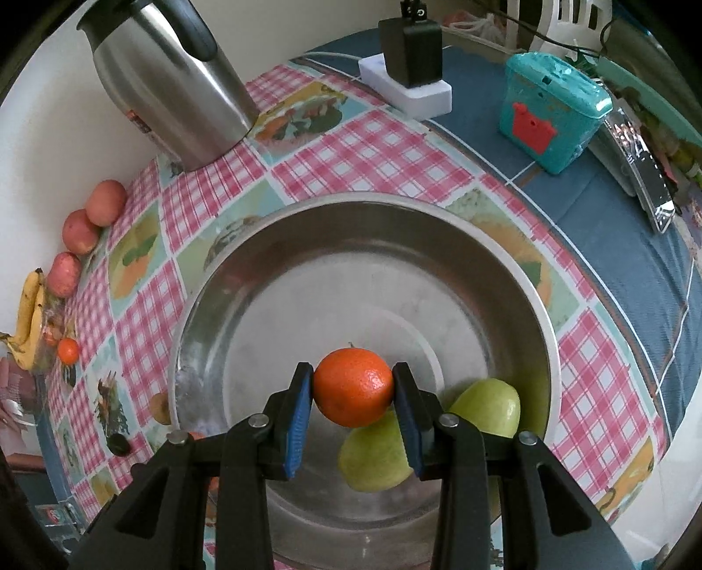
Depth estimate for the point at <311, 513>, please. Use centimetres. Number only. 13.6
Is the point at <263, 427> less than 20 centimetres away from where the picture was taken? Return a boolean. true
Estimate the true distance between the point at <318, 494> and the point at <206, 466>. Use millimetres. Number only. 111
